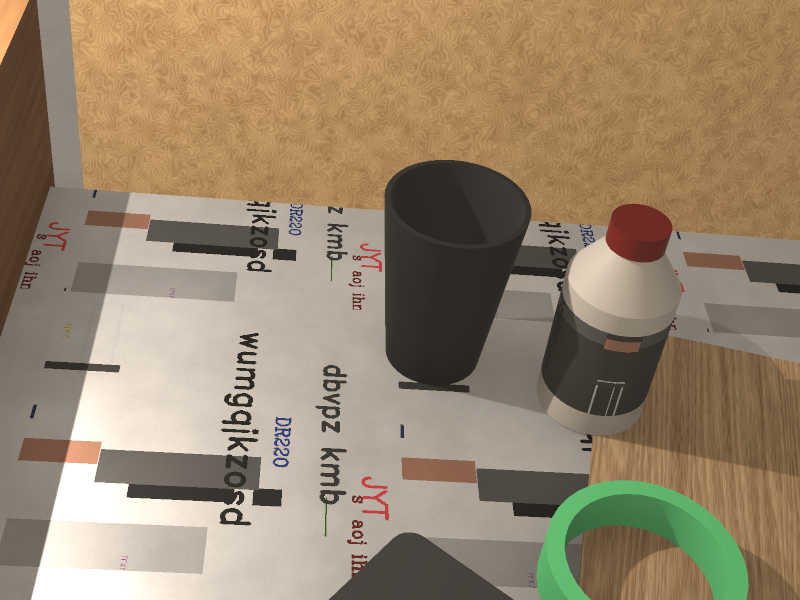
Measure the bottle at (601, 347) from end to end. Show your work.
Physical size: about 12.7 cm
Opposite edges: (574, 429), (649, 206)
Size in the image = sqrt((649 - 574)^2 + (429 - 206)^2) = 235 px
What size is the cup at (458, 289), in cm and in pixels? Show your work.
Physical size: about 12.0 cm
Opposite edges: (458, 161), (458, 381)
Size in the image = 381 - 161 = 220 px
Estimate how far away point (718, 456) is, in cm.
62.9
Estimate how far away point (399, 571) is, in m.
0.541
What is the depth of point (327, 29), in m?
0.887
